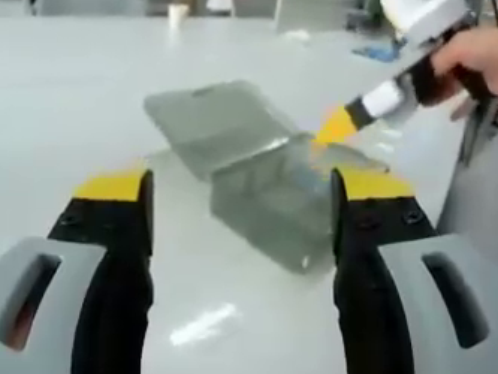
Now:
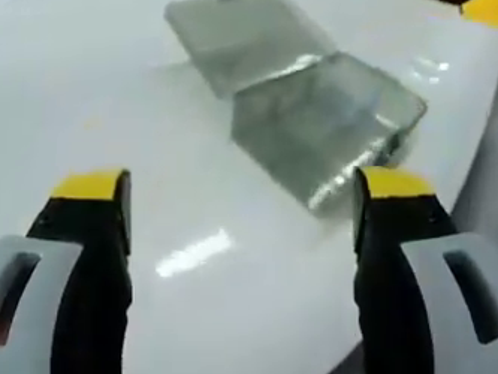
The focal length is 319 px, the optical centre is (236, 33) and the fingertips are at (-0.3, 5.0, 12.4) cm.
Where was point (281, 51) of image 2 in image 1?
[252, 134]
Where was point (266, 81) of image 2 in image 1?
[241, 161]
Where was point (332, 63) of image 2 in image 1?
[300, 142]
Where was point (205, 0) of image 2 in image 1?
[180, 93]
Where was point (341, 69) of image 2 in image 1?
[309, 147]
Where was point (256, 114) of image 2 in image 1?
[234, 192]
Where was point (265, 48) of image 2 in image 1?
[237, 132]
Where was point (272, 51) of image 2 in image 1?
[244, 135]
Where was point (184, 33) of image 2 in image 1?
[162, 122]
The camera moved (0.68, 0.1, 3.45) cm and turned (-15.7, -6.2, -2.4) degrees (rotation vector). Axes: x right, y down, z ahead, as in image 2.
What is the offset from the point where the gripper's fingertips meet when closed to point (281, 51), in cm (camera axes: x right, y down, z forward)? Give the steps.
Same point in image 1: (252, 134)
Lens distortion: small
Without the rotation = (252, 134) rotated by (15.7, 6.2, 2.4) degrees = (283, 45)
Disparity in y = 45 - 51 = -6 px, too small to triangulate
Estimated depth ≈ 32.9 cm
Right of the camera = (x - centre x) · depth / focal length = (281 - 236) · 32.9 / 319 = 4.6 cm
Down from the camera = (y - centre y) · depth / focal length = (51 - 33) · 32.9 / 319 = 1.9 cm
Offset = (right, down, depth) - fingertips = (4.6, 1.9, 32.9) - (-0.3, 5.0, 12.4) = (4.9, -3.1, 20.5) cm
Would closing now pinch that exact spot? no
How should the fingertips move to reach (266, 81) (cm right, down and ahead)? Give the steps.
Same point in image 1: (241, 161)
Lens distortion: too large to triangulate
Estimated depth ≈ 27.3 cm
Right of the camera = (x - centre x) · depth / focal length = (266 - 236) · 27.3 / 319 = 2.6 cm
Down from the camera = (y - centre y) · depth / focal length = (81 - 33) · 27.3 / 319 = 4.1 cm
Offset = (right, down, depth) - fingertips = (2.6, 4.1, 27.3) - (-0.3, 5.0, 12.4) = (2.9, -0.9, 14.9) cm
Would closing now pinch that exact spot? no
